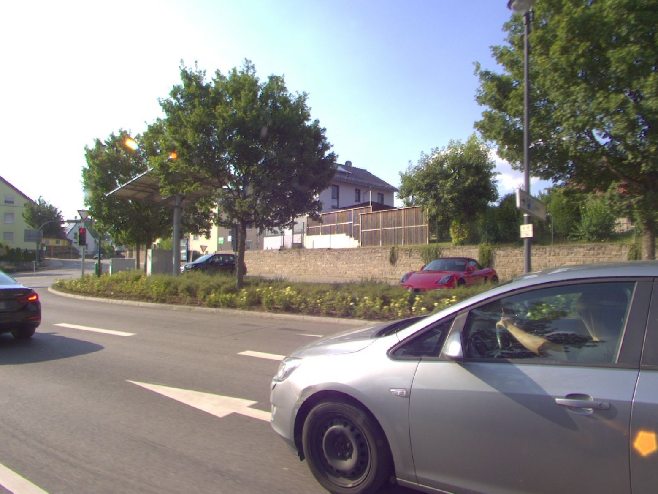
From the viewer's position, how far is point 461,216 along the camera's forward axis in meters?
25.1

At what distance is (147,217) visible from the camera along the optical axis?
71.9ft

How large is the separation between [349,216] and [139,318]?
24605mm

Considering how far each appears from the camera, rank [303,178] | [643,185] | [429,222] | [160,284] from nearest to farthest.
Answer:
[643,185], [303,178], [160,284], [429,222]

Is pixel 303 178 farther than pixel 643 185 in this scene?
Yes

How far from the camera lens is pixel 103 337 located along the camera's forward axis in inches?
323

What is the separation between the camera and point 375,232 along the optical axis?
1211 inches

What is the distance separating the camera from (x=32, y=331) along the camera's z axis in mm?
8127

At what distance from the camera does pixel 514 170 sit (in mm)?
11765

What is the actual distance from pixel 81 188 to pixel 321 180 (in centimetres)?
1306

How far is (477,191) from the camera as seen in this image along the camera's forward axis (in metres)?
23.5

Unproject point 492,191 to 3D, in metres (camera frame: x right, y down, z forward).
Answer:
(10.24, -3.35, 25.62)

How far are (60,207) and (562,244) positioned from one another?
64.3 meters

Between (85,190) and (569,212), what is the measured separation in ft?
76.0

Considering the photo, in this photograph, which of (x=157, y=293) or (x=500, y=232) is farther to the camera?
(x=500, y=232)

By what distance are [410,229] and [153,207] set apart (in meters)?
16.1

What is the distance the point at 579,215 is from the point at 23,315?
2128 cm

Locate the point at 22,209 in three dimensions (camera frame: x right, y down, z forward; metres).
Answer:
(-47.02, -5.54, 65.25)

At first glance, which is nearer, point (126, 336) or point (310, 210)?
point (126, 336)

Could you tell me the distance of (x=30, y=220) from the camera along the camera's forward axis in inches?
2276

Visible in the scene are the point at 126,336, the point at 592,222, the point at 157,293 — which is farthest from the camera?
the point at 592,222

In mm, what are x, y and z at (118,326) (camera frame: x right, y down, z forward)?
(-4804, 1745, 9617)

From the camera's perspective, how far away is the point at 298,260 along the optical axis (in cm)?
3432
